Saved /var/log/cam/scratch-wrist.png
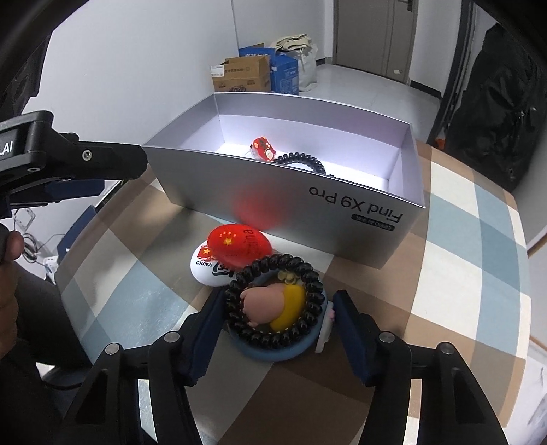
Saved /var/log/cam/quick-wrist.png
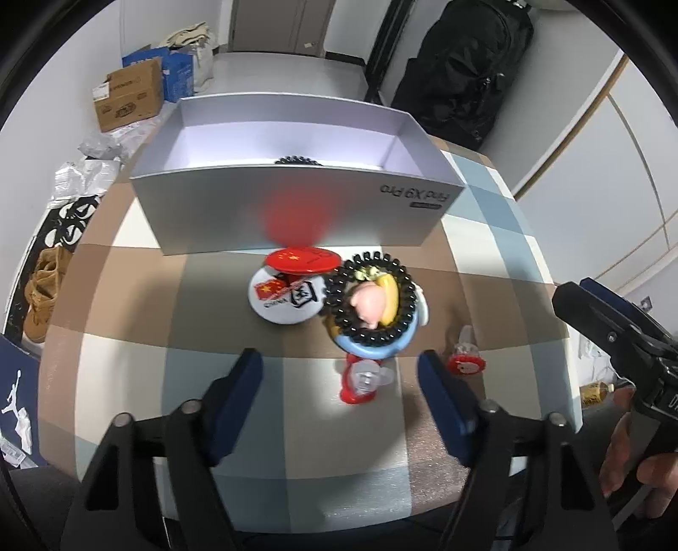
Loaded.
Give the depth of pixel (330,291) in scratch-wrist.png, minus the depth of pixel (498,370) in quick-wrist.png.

-1.1 inches

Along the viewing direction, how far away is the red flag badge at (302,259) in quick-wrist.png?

5.4 inches

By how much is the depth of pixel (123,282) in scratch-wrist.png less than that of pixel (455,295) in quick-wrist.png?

1.5 inches

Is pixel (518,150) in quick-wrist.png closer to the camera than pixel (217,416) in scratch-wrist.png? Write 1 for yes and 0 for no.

0

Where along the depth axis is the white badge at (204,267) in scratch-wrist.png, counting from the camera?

5.1 inches

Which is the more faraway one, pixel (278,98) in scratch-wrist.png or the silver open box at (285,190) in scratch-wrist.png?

pixel (278,98) in scratch-wrist.png

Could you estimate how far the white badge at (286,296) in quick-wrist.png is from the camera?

5.3 inches

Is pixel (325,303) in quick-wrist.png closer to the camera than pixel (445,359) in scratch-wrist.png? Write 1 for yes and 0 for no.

0

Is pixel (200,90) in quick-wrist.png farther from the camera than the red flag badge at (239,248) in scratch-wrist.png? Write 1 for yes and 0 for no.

1

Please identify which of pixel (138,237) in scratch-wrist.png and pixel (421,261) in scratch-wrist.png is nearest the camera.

pixel (421,261) in scratch-wrist.png

